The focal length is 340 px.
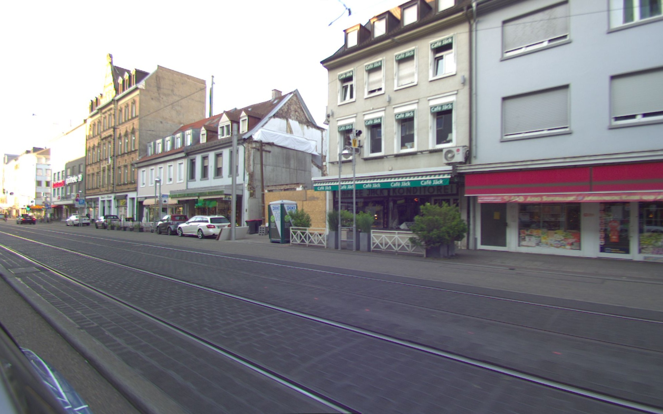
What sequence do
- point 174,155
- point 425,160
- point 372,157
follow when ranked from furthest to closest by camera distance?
1. point 174,155
2. point 372,157
3. point 425,160

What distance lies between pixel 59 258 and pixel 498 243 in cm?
1617

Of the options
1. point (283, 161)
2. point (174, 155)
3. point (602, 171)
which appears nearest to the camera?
point (602, 171)

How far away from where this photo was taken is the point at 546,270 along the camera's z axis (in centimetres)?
993

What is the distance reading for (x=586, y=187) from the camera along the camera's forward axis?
452 inches

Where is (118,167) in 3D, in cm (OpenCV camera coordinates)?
(-2718, -494, 4510)

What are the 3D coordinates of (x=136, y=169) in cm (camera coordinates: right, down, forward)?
(-2287, -423, 4141)

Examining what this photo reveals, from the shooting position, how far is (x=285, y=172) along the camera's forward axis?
95.9ft

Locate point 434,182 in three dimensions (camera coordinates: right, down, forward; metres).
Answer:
(4.64, -0.97, 14.72)

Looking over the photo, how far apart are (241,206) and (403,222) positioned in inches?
580

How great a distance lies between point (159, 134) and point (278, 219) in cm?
3169

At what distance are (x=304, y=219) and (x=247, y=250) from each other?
4135mm

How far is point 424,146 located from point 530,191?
18.2ft

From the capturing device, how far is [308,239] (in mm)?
18521

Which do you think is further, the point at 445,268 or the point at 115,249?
the point at 115,249

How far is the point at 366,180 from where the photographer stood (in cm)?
1724

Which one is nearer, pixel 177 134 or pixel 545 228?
pixel 545 228

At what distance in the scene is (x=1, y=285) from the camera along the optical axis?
7.04 metres

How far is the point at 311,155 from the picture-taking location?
106 ft

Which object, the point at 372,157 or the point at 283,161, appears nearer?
the point at 372,157

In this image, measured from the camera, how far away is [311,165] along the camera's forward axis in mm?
32096

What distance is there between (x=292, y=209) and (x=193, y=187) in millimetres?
16731

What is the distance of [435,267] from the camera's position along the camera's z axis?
10.5m
